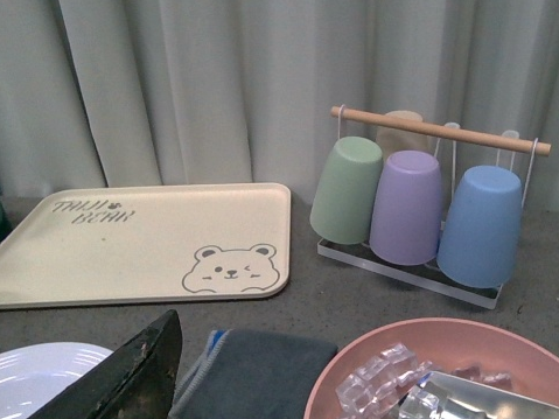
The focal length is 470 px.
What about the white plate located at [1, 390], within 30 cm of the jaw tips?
no
